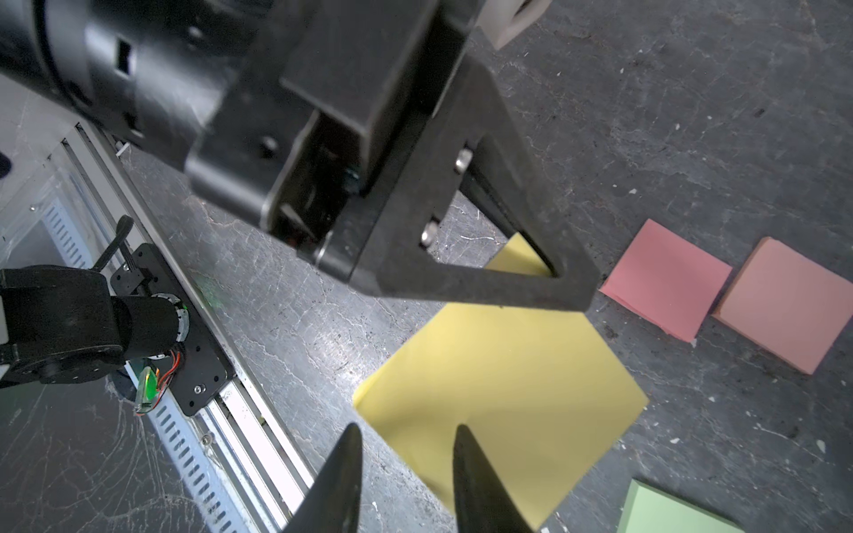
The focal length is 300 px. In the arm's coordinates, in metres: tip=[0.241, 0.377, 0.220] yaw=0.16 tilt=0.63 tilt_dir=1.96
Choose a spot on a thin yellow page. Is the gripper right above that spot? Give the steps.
Thin yellow page: at (520, 372)
Where the gripper would land: (413, 435)
Gap right in the picture: about 0.035 m
Gap up in the picture: about 0.018 m
Picture right, in the arm's axes = (cos(yaw), sin(yaw)) = (cos(0.16), sin(0.16)) = (0.987, 0.159)
Picture up, in the arm's axes = (-sin(yaw), cos(yaw)) = (-0.159, 0.987)
Move = gap right * picture right + gap up * picture up = 0.035 * (0.987, 0.159) + 0.018 * (-0.159, 0.987) = (0.032, 0.023) m
Goal = tip + move = (0.241, 0.377) + (0.032, 0.023) = (0.273, 0.400) m
Distance to move = sqrt(0.032^2 + 0.023^2) = 0.039 m
Lined up (within 0.02 m)? 0.039 >= 0.02, so no
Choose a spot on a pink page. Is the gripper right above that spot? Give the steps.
Pink page: at (667, 278)
Where the gripper would land: (413, 435)
Gap right in the picture: about 0.198 m
Gap up in the picture: about 0.068 m
Picture right, in the arm's axes = (cos(yaw), sin(yaw)) = (cos(0.16), sin(0.16)) = (0.987, 0.159)
Picture up, in the arm's axes = (-sin(yaw), cos(yaw)) = (-0.159, 0.987)
Move = gap right * picture right + gap up * picture up = 0.198 * (0.987, 0.159) + 0.068 * (-0.159, 0.987) = (0.185, 0.099) m
Goal = tip + move = (0.241, 0.377) + (0.185, 0.099) = (0.426, 0.476) m
Distance to move = sqrt(0.185^2 + 0.099^2) = 0.210 m
Lined up (within 0.02 m)? 0.210 >= 0.02, so no
